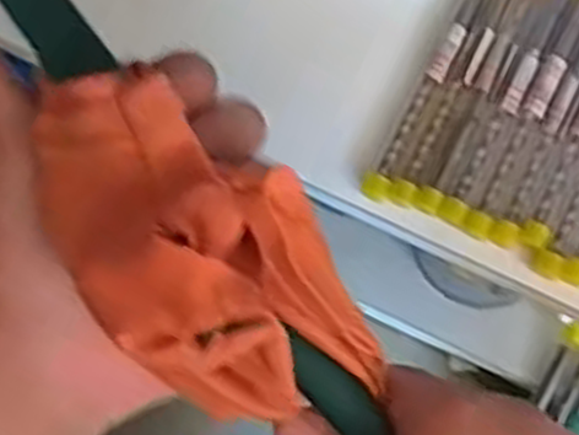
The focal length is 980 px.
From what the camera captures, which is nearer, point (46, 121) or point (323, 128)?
point (46, 121)

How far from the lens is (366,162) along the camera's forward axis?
50.0 cm

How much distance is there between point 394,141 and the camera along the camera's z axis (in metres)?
0.50

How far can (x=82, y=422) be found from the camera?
12.20 inches

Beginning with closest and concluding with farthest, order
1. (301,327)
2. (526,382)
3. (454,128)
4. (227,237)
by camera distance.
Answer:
(227,237)
(301,327)
(454,128)
(526,382)

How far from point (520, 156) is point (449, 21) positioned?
8.3cm

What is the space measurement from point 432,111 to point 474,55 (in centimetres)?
3.7

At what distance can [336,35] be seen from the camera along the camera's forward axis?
518 millimetres

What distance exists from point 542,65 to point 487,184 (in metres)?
0.07

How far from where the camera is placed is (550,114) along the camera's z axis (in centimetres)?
49.4

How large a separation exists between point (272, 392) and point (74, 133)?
0.308 feet

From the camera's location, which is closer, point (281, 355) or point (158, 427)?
point (281, 355)

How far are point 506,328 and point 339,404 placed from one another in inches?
19.14

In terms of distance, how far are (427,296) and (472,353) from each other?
57 millimetres

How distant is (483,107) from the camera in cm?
49.9

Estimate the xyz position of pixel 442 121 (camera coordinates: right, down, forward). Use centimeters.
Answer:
(7.9, -5.0, 50.2)

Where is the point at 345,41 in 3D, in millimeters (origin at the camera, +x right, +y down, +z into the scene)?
(30, -94, 517)

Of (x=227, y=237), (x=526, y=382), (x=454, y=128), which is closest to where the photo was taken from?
(x=227, y=237)

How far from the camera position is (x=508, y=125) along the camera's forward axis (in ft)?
1.63

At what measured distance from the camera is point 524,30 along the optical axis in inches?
19.99

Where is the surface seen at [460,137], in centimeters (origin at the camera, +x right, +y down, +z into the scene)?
(8.8, -4.1, 49.8)

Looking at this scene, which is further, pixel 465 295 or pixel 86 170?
pixel 465 295

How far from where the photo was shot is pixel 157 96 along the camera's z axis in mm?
278
